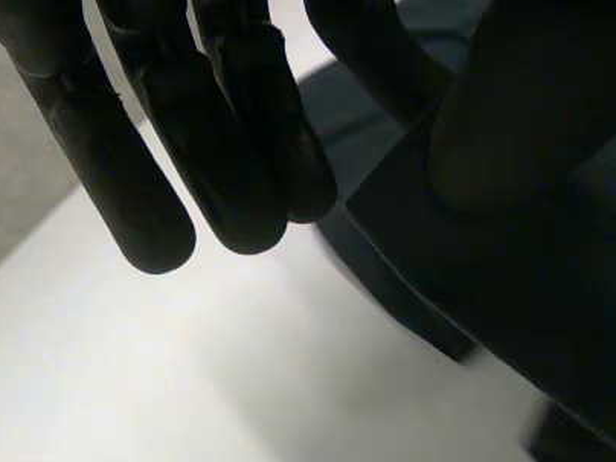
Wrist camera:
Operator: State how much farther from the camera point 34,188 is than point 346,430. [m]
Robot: 0.391
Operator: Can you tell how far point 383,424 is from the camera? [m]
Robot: 0.216
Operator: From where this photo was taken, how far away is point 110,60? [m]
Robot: 0.622
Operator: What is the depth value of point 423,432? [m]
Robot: 0.205
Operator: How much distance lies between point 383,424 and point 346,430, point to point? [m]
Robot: 0.015
